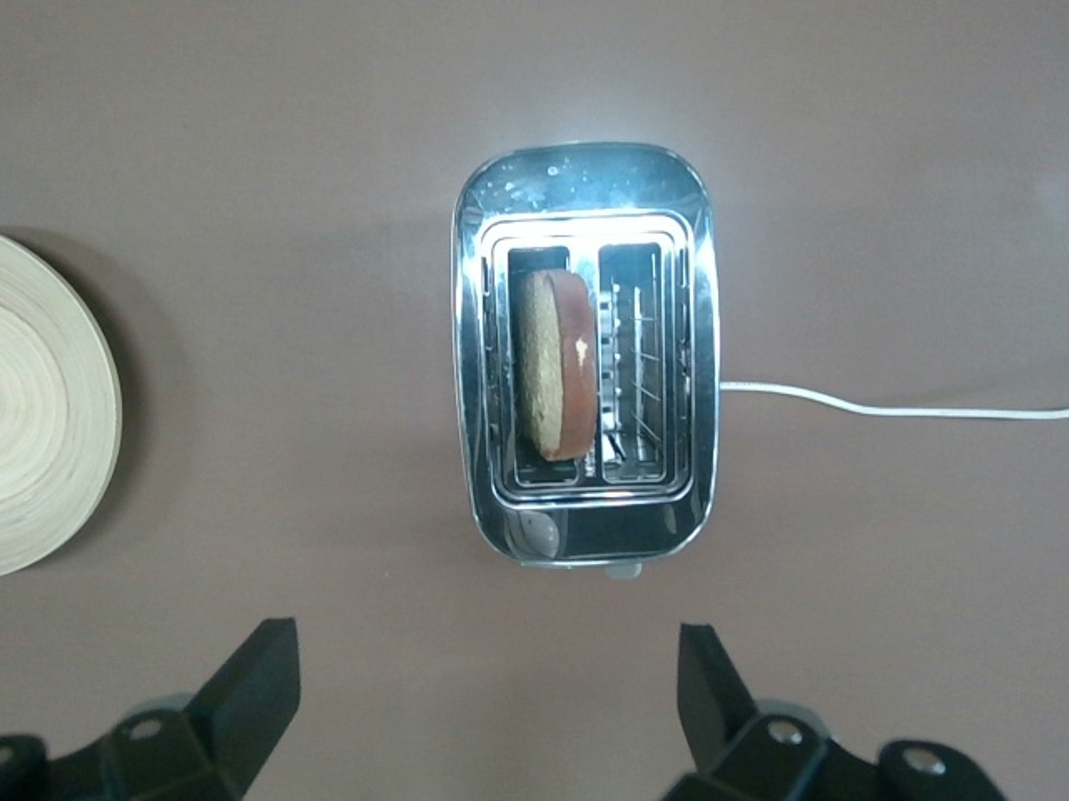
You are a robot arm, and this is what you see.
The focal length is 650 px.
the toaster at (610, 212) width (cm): 15.4
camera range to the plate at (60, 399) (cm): 53.7
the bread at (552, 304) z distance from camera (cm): 33.8
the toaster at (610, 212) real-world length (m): 0.247
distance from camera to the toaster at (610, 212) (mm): 364
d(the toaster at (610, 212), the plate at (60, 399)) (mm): 485
